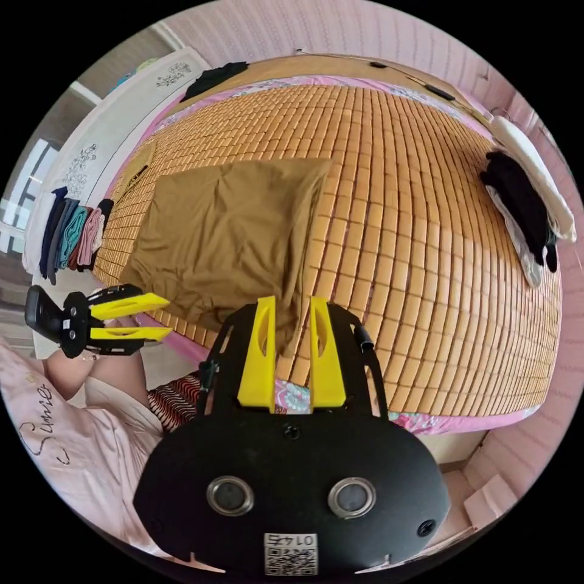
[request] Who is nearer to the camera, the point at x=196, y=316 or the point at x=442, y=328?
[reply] The point at x=442, y=328, it seems.
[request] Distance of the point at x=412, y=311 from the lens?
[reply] The depth is 18.5 centimetres.
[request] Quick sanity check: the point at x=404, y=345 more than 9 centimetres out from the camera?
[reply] yep
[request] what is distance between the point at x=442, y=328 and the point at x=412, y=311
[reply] They're about 5.4 centimetres apart.
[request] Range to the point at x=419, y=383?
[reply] That's 17.3 centimetres.
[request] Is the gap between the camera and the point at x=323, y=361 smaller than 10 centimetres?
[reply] yep
